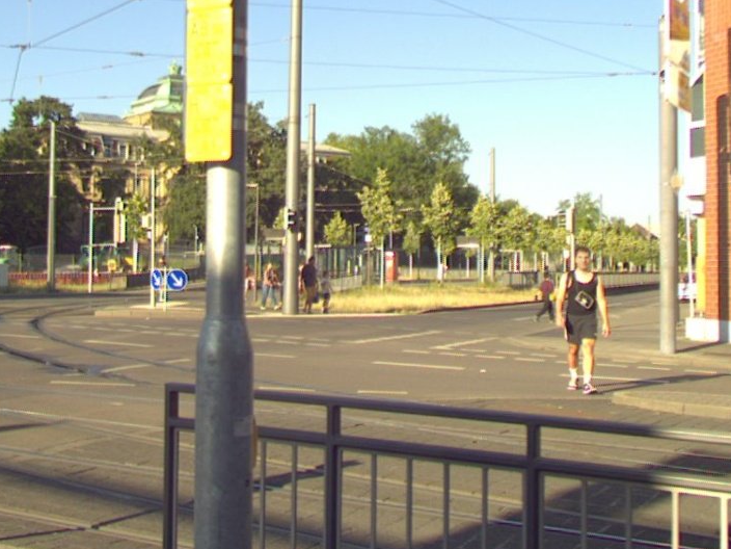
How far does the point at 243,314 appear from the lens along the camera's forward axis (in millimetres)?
32449

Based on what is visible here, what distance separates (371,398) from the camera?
1197 cm

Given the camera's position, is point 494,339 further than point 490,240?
No

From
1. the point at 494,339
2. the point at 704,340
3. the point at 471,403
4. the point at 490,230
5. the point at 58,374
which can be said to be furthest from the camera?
the point at 490,230

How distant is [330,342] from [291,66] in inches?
462

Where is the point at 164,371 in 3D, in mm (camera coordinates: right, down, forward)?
(-2839, 1332, 14373)

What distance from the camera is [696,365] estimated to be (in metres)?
19.4

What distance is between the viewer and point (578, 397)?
12730 millimetres

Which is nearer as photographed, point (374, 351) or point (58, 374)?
point (58, 374)

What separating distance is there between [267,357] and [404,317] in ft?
57.4

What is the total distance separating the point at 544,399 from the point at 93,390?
5.20 meters

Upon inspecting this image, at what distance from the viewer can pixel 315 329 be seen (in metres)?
27.0

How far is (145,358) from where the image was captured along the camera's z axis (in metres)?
16.8

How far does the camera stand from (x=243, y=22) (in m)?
2.64

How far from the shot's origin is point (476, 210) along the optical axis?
71.2 metres

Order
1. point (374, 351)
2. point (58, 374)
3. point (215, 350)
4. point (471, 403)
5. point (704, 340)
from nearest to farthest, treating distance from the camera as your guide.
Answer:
point (471, 403) → point (58, 374) → point (215, 350) → point (374, 351) → point (704, 340)

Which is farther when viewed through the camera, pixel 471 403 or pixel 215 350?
pixel 215 350

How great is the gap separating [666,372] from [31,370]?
398 inches

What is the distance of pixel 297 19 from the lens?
31474 millimetres

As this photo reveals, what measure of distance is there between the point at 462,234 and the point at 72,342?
54.5 m

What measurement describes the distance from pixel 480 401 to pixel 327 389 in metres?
1.92

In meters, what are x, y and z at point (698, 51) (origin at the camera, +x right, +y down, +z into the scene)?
(13.24, -8.82, 43.70)

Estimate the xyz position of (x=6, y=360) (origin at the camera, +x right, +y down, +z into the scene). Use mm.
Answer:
(-5513, 1296, 15410)
